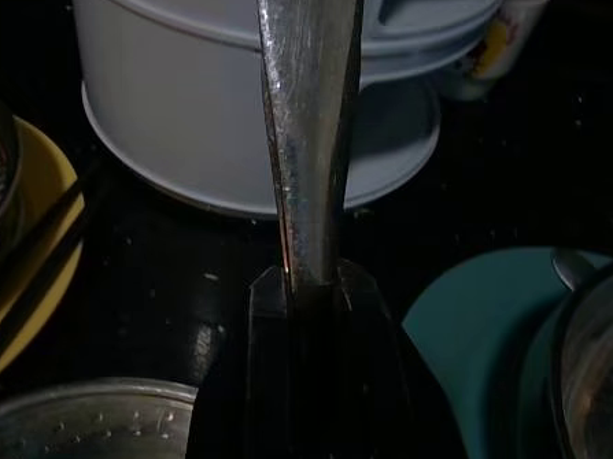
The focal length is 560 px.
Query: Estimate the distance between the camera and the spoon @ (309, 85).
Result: 0.089 meters
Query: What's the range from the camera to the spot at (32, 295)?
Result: 0.238 meters
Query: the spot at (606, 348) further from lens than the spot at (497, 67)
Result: No
